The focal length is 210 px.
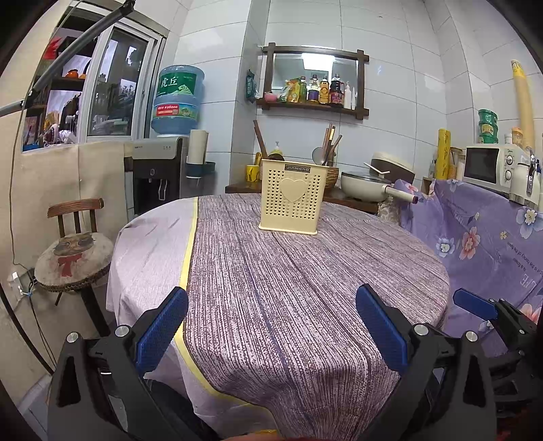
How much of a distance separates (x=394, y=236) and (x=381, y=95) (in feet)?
4.051

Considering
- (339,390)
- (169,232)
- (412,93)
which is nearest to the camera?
(339,390)

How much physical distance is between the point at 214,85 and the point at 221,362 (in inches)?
49.94

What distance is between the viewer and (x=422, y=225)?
83.1cm

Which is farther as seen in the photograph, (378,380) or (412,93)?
(412,93)

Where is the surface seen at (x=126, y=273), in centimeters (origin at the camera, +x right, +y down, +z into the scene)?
(-20.7, 6.5, 23.9)

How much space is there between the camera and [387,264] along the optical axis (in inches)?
13.58

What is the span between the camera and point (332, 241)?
430 millimetres

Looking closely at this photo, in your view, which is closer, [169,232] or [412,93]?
[169,232]

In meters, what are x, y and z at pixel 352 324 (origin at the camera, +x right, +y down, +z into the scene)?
(0.088, 0.107, 0.201)

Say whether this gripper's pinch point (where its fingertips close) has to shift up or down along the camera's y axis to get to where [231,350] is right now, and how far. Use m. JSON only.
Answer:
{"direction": "down", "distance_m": 0.075}

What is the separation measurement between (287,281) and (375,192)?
0.836 metres

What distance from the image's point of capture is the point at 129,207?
3.134ft

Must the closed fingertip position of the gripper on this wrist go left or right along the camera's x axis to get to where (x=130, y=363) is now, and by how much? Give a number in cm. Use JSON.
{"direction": "left", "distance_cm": 4.9}

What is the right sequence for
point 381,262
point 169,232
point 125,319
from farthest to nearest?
point 169,232, point 381,262, point 125,319

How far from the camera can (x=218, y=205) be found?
0.628 m

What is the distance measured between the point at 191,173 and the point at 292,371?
3.099 ft

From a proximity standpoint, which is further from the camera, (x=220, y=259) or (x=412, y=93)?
(x=412, y=93)

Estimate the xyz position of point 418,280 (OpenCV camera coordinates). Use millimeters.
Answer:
(256, 92, 289)

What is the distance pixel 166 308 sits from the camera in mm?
86

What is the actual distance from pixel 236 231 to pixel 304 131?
1.153m

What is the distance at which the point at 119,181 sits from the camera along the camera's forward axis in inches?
33.55

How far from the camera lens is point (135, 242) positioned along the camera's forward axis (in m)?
0.332

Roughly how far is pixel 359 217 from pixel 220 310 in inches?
23.06

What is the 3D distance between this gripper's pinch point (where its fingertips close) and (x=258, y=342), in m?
0.085

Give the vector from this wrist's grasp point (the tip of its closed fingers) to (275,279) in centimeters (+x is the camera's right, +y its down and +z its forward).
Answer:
(0.5, 3.6, 15.1)

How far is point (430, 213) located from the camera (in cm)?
85.9
